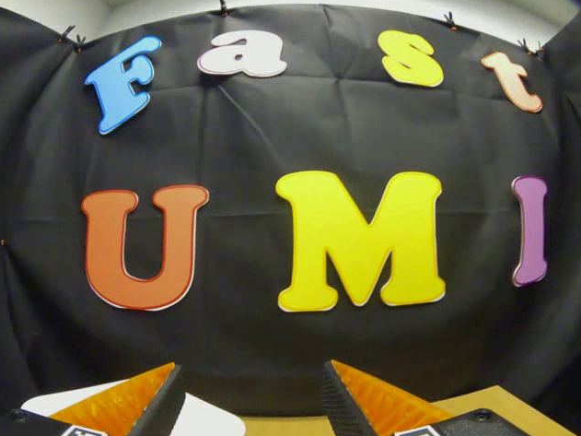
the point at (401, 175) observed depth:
57.7 centimetres.
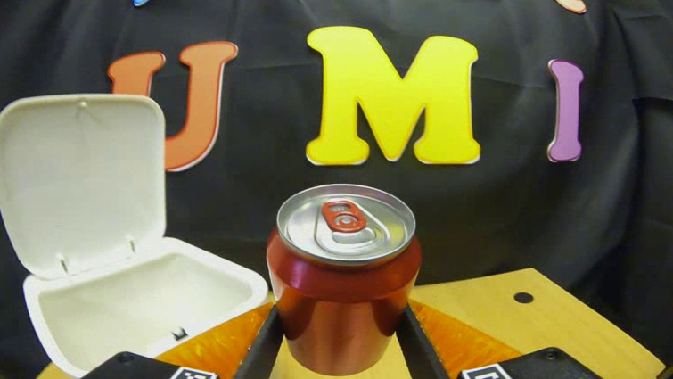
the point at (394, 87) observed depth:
49.3 centimetres.
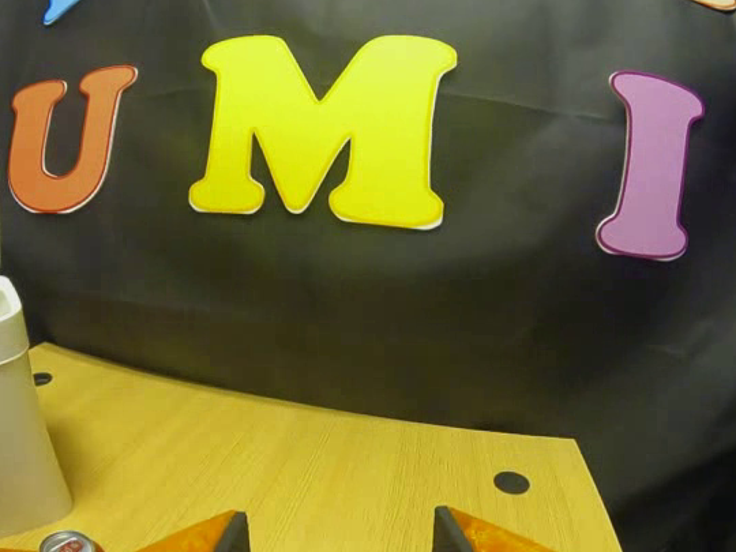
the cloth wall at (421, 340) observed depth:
63.3 centimetres.
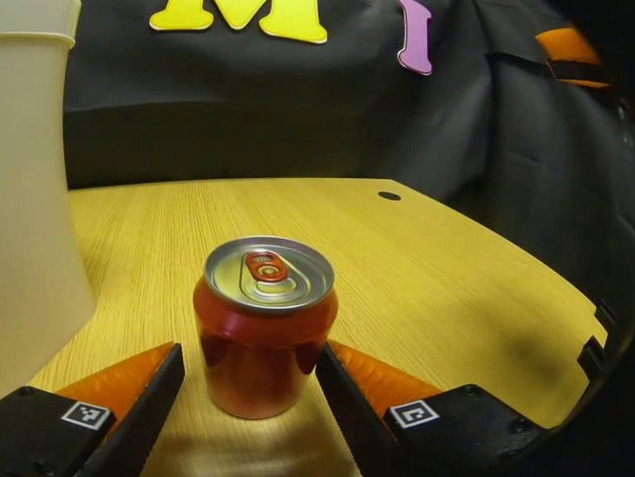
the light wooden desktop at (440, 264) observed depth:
34.8 centimetres.
